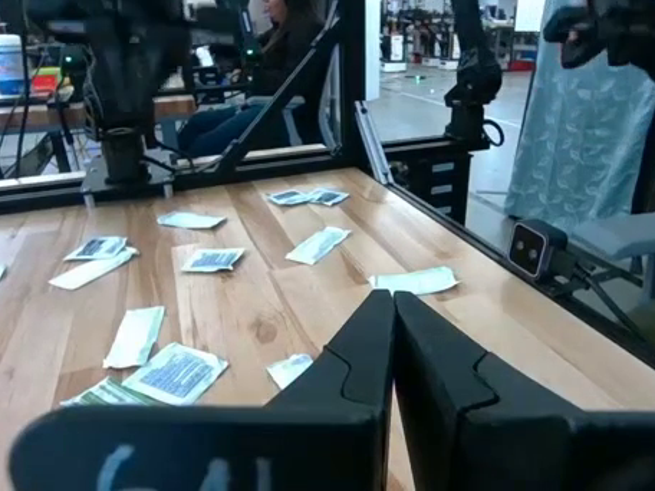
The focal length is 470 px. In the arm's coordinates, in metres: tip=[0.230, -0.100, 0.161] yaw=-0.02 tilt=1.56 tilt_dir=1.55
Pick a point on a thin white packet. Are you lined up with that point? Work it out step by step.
Thin white packet: at (138, 332)
Spot straight below the gripper: below the picture
Error right in the picture ≈ -0.200 m
Error up in the picture ≈ 0.241 m
Picture right, in the arm's axes = (cos(yaw), sin(yaw)) = (cos(-0.02), sin(-0.02)) = (1.000, -0.020)
Picture up, in the arm's axes = (-sin(yaw), cos(yaw)) = (0.020, 1.000)
Move = error right × picture right + error up × picture up = -0.200 × (1.000, -0.020) + 0.241 × (0.020, 1.000) = (-0.195, 0.245) m
Target = tip + move = (0.230, -0.100) + (-0.195, 0.245) = (0.035, 0.145) m
Length of the move = √((-0.195)² + 0.245²) = 0.313 m
Lined up (within 0.02 m)? 0.313 ≥ 0.02, so no
